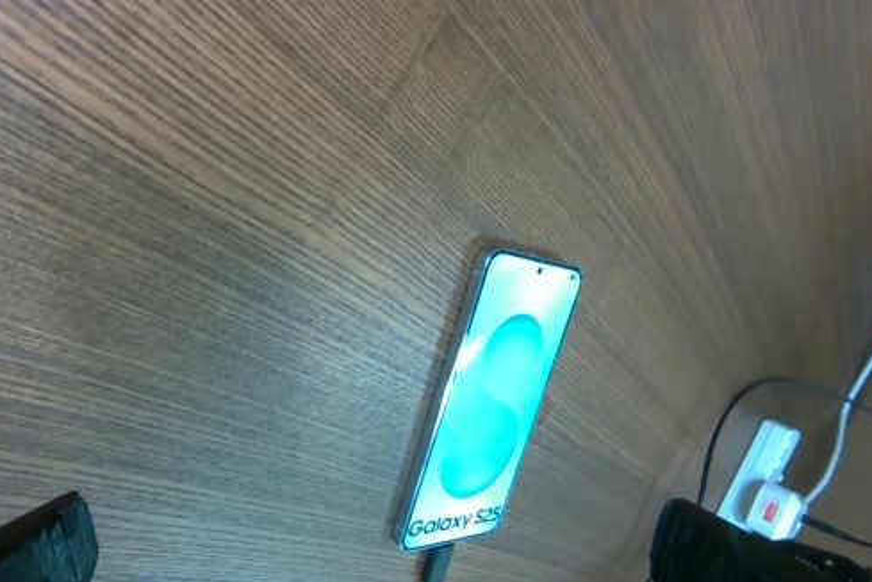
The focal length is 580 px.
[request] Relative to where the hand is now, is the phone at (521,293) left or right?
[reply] right
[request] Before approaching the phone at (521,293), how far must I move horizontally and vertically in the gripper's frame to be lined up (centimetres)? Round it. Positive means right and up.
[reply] [6, -3]
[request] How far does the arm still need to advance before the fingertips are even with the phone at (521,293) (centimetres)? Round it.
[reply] 17
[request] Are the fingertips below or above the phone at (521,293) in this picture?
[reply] below
